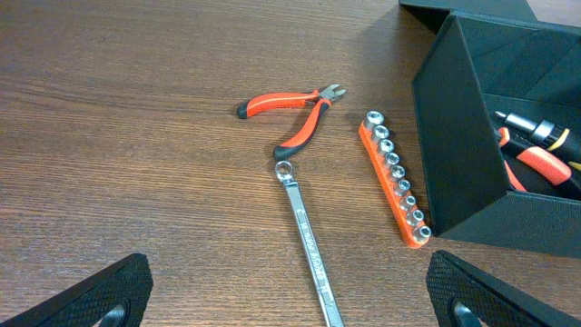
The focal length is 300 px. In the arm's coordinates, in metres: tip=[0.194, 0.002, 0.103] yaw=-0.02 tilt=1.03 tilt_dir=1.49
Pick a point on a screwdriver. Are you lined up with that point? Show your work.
Screwdriver: pixel (551, 136)
Spot straight below the gripper: (272, 311)
Offset right in the picture ≈ 0.254 m
Offset up in the picture ≈ 0.147 m
Picture right, in the arm's axes = (cos(yaw), sin(yaw)) = (cos(-0.02), sin(-0.02)) = (1.000, -0.020)
Picture up, in the arm's axes = (-sin(yaw), cos(yaw)) = (0.020, 1.000)
Move = offset right × picture right + offset up × picture up = 0.254 × (1.000, -0.020) + 0.147 × (0.020, 1.000) = (0.257, 0.142) m
Goal = tip + move = (0.194, 0.002) + (0.257, 0.142) = (0.451, 0.144) m
Distance to move = √(0.257² + 0.142²) = 0.294 m
Lined up (within 0.02 m)? 0.294 ≥ 0.02, so no
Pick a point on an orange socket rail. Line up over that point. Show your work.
Orange socket rail: pixel (388, 184)
Spot straight below the gripper: (272, 311)
Offset right in the picture ≈ 0.090 m
Offset up in the picture ≈ 0.094 m
Picture right, in the arm's axes = (cos(yaw), sin(yaw)) = (cos(-0.02), sin(-0.02)) = (1.000, -0.020)
Picture up, in the arm's axes = (-sin(yaw), cos(yaw)) = (0.020, 1.000)
Move = offset right × picture right + offset up × picture up = 0.090 × (1.000, -0.020) + 0.094 × (0.020, 1.000) = (0.092, 0.092) m
Goal = tip + move = (0.194, 0.002) + (0.092, 0.092) = (0.286, 0.094) m
Distance to move = √(0.092² + 0.092²) = 0.130 m
Already lined up (within 0.02 m)? 0.130 ≥ 0.02, so no
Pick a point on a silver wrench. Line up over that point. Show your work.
Silver wrench: pixel (283, 168)
Spot straight below the gripper: (272, 311)
Offset right in the picture ≈ 0.005 m
Offset up in the picture ≈ 0.108 m
Picture right, in the arm's axes = (cos(yaw), sin(yaw)) = (cos(-0.02), sin(-0.02)) = (1.000, -0.020)
Picture up, in the arm's axes = (-sin(yaw), cos(yaw)) = (0.020, 1.000)
Move = offset right × picture right + offset up × picture up = 0.005 × (1.000, -0.020) + 0.108 × (0.020, 1.000) = (0.007, 0.108) m
Goal = tip + move = (0.194, 0.002) + (0.007, 0.108) = (0.201, 0.110) m
Distance to move = √(0.007² + 0.108²) = 0.108 m
Already lined up (within 0.02 m)? 0.108 ≥ 0.02, so no
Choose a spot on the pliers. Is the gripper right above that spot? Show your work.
Pliers: pixel (325, 95)
Spot straight below the gripper: (272, 311)
Offset right in the picture ≈ 0.043 m
Offset up in the picture ≈ 0.190 m
Picture right, in the arm's axes = (cos(yaw), sin(yaw)) = (cos(-0.02), sin(-0.02)) = (1.000, -0.020)
Picture up, in the arm's axes = (-sin(yaw), cos(yaw)) = (0.020, 1.000)
Move = offset right × picture right + offset up × picture up = 0.043 × (1.000, -0.020) + 0.190 × (0.020, 1.000) = (0.047, 0.189) m
Goal = tip + move = (0.194, 0.002) + (0.047, 0.189) = (0.241, 0.191) m
Distance to move = √(0.047² + 0.189²) = 0.195 m
Lined up (within 0.02 m)? 0.195 ≥ 0.02, so no
